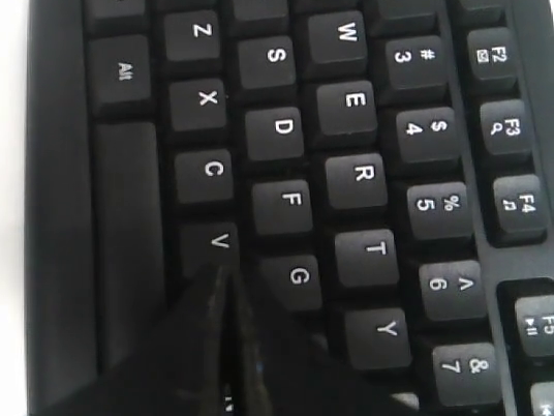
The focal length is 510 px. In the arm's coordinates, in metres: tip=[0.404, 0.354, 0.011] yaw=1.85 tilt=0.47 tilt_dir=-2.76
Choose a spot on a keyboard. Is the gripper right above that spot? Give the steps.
Keyboard: at (358, 113)
Spot straight below the gripper: (229, 324)
Offset right in the picture: about 0.032 m
Offset up in the picture: about 0.053 m
Picture right, in the arm's axes = (cos(yaw), sin(yaw)) = (cos(1.85), sin(1.85)) = (-0.276, 0.961)
Picture up, in the arm's axes = (-sin(yaw), cos(yaw)) = (-0.961, -0.276)
Move = offset right * picture right + offset up * picture up = 0.032 * (-0.276, 0.961) + 0.053 * (-0.961, -0.276) = (-0.060, 0.016) m
New position = tip + move = (0.404, 0.354) + (-0.060, 0.016) = (0.344, 0.370) m
Distance to move = sqrt((-0.060)^2 + 0.016^2) = 0.062 m
Lined up (within 0.02 m)? 0.062 >= 0.02, so no
